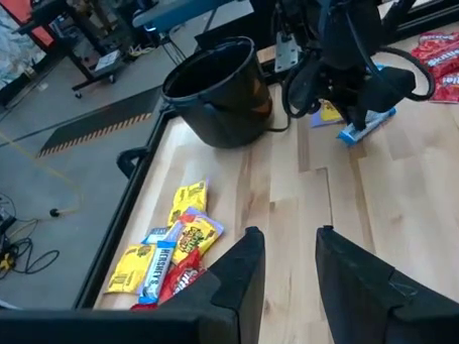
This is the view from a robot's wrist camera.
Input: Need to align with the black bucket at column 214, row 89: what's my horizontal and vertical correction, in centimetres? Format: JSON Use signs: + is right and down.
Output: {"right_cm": -8.0, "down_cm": -2.4}
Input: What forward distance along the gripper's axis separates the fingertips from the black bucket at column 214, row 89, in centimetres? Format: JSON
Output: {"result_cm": 39.9}
